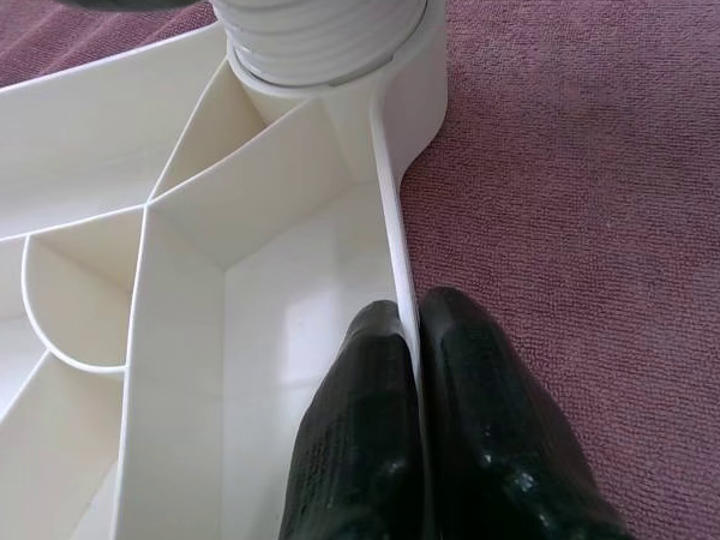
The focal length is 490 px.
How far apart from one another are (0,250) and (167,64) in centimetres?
7.2

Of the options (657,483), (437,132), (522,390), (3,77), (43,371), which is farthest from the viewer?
(3,77)

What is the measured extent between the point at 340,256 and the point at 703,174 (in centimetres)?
9.3

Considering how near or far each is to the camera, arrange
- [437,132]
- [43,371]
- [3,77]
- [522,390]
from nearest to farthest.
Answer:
1. [522,390]
2. [43,371]
3. [437,132]
4. [3,77]

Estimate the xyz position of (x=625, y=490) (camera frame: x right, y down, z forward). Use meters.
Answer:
(0.050, 0.042, 0.090)

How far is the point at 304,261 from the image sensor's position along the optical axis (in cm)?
13.7

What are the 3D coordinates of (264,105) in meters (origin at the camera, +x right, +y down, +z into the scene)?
(-0.024, -0.041, 0.120)

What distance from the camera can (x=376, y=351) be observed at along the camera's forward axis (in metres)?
0.071

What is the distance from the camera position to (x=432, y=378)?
7.1 cm

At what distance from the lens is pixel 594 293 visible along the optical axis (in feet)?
0.359

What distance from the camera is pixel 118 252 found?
0.428 ft

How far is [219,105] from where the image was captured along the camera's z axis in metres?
0.138

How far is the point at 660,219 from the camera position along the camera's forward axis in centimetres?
11.3

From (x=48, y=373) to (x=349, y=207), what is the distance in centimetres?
8.7

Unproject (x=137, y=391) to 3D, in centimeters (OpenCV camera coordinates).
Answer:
(-4.6, 2.5, 10.1)

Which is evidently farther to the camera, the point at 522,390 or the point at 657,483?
the point at 657,483

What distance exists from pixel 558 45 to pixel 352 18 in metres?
0.080

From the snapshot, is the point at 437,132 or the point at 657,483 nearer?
the point at 657,483

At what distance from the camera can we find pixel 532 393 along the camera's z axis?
0.062 meters

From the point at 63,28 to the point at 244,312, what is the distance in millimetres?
190

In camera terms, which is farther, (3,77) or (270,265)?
(3,77)

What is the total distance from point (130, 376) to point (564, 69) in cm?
14.0

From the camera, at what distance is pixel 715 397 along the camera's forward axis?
94 mm
